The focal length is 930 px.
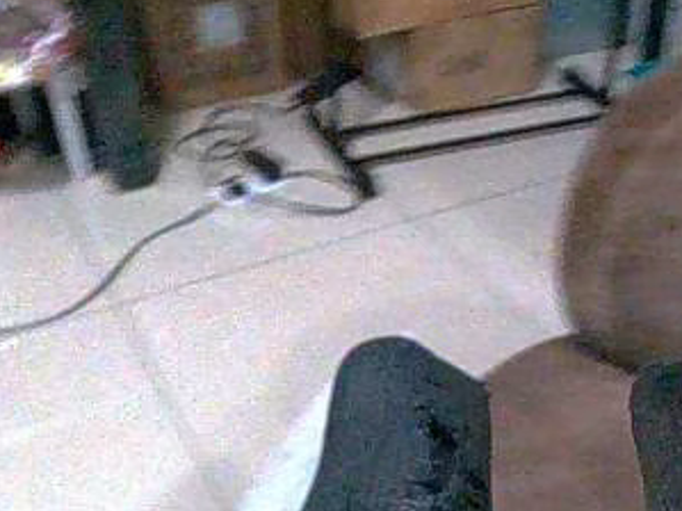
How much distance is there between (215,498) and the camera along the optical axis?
3.991ft

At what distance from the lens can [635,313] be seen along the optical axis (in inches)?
29.80

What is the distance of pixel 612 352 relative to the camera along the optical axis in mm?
789

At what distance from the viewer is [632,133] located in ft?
2.432

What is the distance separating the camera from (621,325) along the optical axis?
76.7 cm

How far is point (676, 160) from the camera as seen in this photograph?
71.5 centimetres

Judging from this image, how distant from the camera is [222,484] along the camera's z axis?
123.4cm
